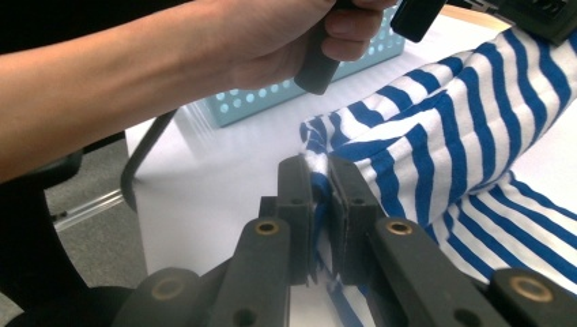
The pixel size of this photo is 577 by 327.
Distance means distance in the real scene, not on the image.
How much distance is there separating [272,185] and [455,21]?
1.307ft

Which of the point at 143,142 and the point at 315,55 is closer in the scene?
the point at 315,55

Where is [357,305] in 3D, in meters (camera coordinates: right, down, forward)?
(0.041, 0.084, 0.173)

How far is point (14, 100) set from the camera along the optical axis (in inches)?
6.14

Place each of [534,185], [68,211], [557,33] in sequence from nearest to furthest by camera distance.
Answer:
[557,33] < [534,185] < [68,211]

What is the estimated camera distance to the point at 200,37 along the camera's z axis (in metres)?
0.148

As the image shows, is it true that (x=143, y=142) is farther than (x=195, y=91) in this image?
Yes

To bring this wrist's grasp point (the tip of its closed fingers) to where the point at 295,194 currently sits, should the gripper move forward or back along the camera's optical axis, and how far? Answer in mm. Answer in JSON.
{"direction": "back", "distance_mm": 30}

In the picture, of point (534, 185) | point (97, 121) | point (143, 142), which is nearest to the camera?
point (97, 121)

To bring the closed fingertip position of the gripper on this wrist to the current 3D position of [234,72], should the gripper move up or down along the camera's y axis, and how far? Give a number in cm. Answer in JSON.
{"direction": "up", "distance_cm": 5.7}

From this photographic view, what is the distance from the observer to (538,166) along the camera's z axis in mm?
232

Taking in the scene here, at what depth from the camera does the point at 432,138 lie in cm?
14.5

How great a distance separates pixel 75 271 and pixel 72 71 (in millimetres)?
323

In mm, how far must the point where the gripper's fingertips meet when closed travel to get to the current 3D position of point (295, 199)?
33

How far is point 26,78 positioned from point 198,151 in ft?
0.531

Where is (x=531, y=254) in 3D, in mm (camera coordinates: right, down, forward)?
(147, 55, 177)

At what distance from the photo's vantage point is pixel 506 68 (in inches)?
5.94

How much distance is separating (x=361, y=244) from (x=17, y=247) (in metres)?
0.380

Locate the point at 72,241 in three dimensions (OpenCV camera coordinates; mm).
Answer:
(-835, 307, 1139)

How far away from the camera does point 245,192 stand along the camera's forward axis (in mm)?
257

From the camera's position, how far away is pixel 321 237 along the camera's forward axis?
0.308 feet

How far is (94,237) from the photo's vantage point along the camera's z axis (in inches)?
44.85

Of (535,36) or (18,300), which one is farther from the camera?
(18,300)

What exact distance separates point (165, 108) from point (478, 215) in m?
0.216

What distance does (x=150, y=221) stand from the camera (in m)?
0.252

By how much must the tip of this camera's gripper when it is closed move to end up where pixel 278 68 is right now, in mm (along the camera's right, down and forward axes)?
(-15, -63, 65)

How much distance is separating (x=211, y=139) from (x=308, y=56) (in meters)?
0.170
